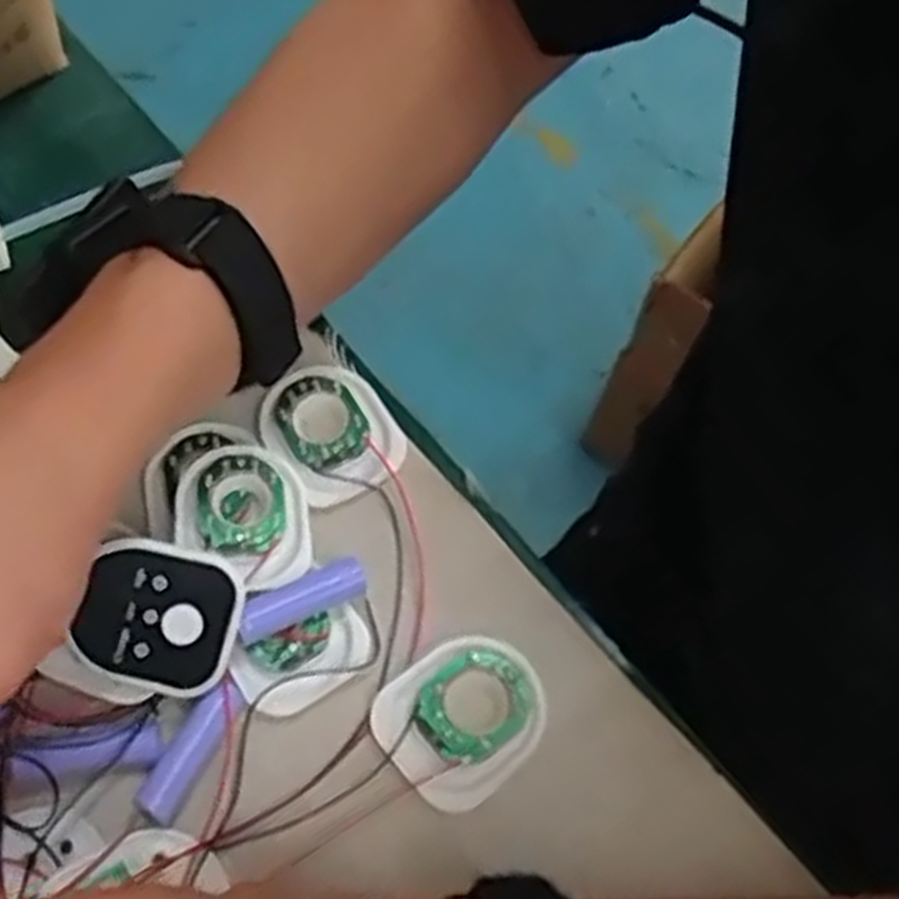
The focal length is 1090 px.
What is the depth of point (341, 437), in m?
0.417
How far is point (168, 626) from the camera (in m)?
0.359
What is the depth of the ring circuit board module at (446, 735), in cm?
37.6
